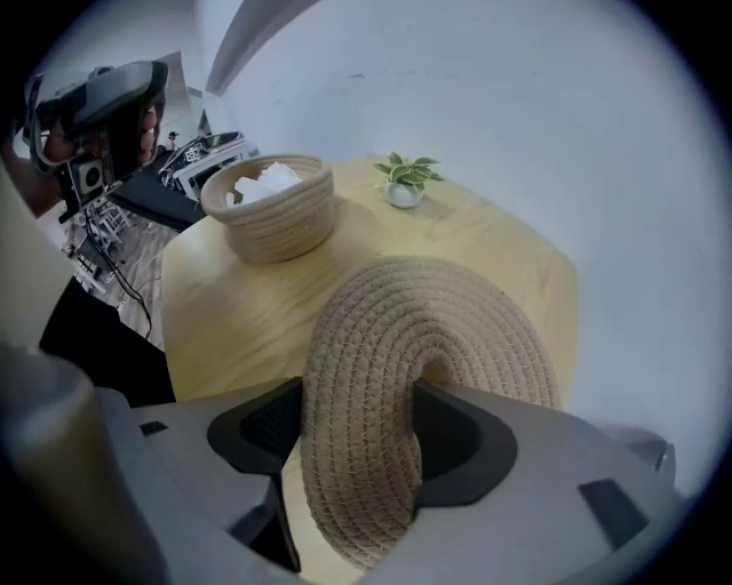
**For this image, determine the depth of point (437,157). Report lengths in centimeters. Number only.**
34.2

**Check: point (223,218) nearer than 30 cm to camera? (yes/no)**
Yes

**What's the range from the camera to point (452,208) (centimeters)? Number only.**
27.4

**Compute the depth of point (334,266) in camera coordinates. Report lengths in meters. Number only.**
0.189

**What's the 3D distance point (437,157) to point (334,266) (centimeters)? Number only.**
40.0

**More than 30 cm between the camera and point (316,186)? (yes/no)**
No

